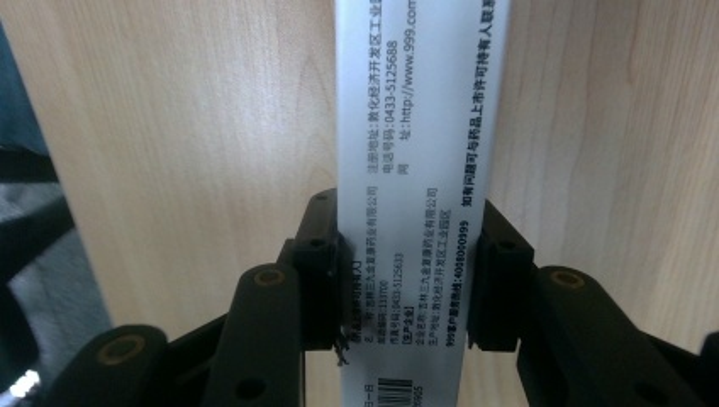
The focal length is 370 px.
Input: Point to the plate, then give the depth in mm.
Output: Not in view
